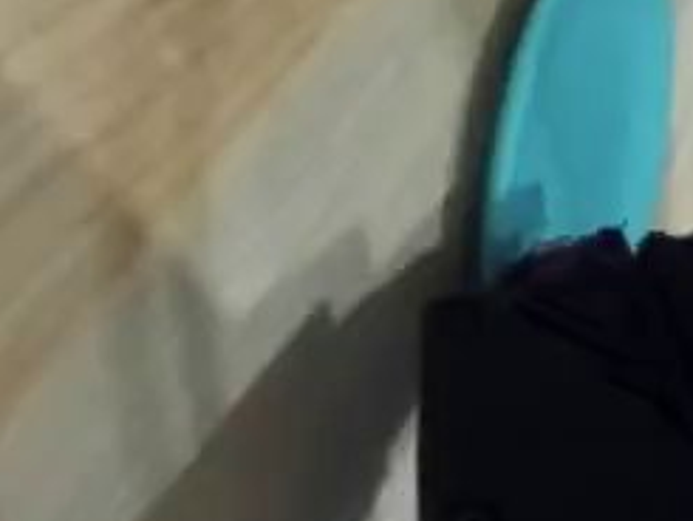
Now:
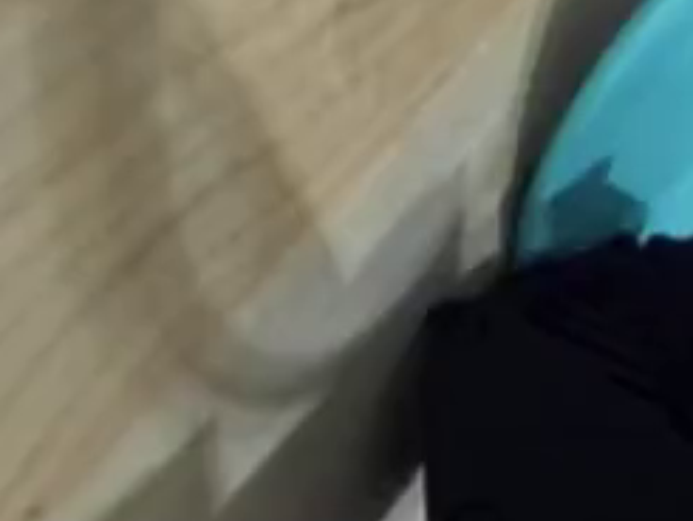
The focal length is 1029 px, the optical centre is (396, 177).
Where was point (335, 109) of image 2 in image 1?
[179, 85]
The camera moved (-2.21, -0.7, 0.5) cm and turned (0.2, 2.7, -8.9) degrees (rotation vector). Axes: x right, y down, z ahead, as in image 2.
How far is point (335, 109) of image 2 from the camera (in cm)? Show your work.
In image 1: (179, 85)
Lens distortion: small
With the camera's turn undone = (179, 85) rotated by (-0.2, -2.7, 8.9) degrees = (145, 51)
Disparity in x = 145 − 335 = -190 px
Pixels from centre = 145 − 396 = -251 px
Depth = (focal length × move right − pixels from centre × move ahead) ÷ disparity = (1029 × (-2.21) − (-251) × 0.5) ÷ (-190) = (-2274.09 − (-125.5)) ÷ (-190) = -2148.59 ÷ (-190) = 11.3 cm
